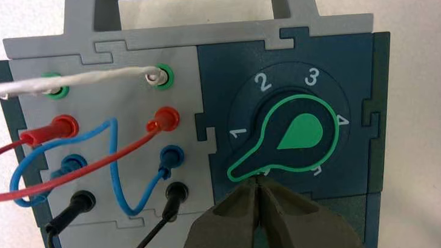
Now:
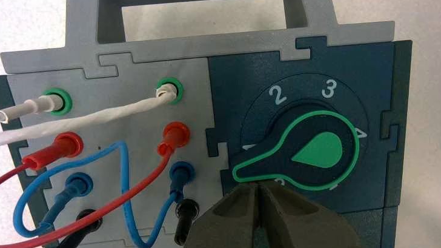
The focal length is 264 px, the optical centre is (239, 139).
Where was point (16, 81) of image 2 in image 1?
[17, 66]
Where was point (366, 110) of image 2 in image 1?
[348, 98]
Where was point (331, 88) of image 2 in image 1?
[314, 76]
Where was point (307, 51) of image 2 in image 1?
[290, 40]
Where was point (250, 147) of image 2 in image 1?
[237, 133]
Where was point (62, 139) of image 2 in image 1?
[59, 121]
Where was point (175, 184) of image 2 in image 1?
[164, 163]
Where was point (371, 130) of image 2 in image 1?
[352, 117]
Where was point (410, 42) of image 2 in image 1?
[388, 33]
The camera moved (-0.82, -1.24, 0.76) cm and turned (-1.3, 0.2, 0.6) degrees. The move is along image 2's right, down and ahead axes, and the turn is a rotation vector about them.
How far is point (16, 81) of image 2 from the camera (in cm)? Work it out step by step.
In image 1: (17, 66)
Lens distortion: small
Corrected for the turn = (17, 66) rotated by (1.3, -0.2, -0.6) degrees = (13, 62)
Shift in y = 62 - 81 = -19 px
Pixels from centre = 62 - 139 = -77 px
Depth = (focal length × move down - pixels from centre × move ahead) / shift = (264 × (-1.24) - (-77) × 0.76) / (-19) = (-327.36 - (-58.52)) / (-19) = -268.84 / (-19) = 14.1 cm
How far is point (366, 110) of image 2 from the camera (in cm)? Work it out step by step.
In image 1: (348, 98)
Lens distortion: small
Corrected for the turn = (348, 98) rotated by (1.3, -0.2, -0.6) degrees = (347, 91)
Shift in x = 347 - 366 = -19 px
Pixels from centre = 347 - 239 = 108 px
Depth = (focal length × move right - pixels from centre × move ahead) / shift = (264 × (-0.82) - 108 × 0.76) / (-19) = (-216.48 - 82.08) / (-19) = -298.56 / (-19) = 15.7 cm
